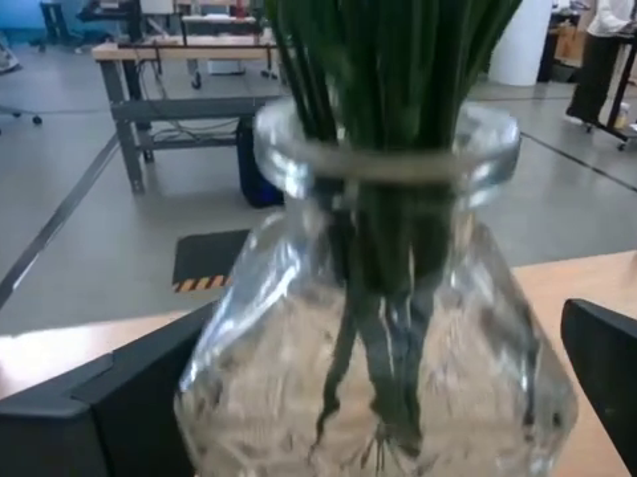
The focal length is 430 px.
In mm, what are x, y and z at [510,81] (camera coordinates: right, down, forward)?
(2536, -2083, 5443)

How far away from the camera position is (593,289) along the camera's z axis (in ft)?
0.776

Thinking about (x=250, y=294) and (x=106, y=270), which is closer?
(x=250, y=294)

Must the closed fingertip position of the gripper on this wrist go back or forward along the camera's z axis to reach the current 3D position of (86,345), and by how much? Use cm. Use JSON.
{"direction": "forward", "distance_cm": 10.2}

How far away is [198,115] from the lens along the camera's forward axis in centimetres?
265.0

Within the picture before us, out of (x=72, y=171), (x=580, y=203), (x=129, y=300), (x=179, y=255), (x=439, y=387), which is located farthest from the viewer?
(x=72, y=171)

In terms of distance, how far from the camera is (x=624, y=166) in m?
3.119

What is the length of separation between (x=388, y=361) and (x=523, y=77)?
6.310m

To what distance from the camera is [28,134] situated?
12.324 ft

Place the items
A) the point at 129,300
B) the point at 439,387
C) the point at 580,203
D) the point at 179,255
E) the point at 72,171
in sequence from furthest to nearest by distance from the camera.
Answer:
1. the point at 72,171
2. the point at 580,203
3. the point at 179,255
4. the point at 129,300
5. the point at 439,387

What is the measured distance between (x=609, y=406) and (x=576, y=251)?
2406mm

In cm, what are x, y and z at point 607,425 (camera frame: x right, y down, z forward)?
(6.1, 4.0, 8.4)

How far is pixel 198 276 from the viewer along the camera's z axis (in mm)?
1991

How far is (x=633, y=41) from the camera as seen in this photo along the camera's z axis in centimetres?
317.4

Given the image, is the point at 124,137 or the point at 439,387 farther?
the point at 124,137

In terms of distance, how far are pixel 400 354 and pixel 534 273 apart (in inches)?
8.36

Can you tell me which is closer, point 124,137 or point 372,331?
point 372,331

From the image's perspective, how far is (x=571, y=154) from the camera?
3.377 meters

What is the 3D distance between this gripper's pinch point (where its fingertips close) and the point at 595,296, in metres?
0.184

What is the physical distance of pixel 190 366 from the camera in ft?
0.264

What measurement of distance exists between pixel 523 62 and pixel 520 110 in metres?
1.155

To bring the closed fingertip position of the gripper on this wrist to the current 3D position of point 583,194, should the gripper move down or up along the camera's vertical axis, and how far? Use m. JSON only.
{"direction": "up", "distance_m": 0.320}

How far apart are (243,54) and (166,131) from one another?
85.3cm

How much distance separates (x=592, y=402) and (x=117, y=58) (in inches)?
109.84

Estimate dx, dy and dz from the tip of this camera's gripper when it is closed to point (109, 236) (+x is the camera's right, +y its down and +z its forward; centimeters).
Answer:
(-108.1, -3.0, 220.6)

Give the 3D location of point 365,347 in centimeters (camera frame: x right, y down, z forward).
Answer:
(0.9, 2.0, 7.8)

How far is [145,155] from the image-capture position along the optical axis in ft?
10.484
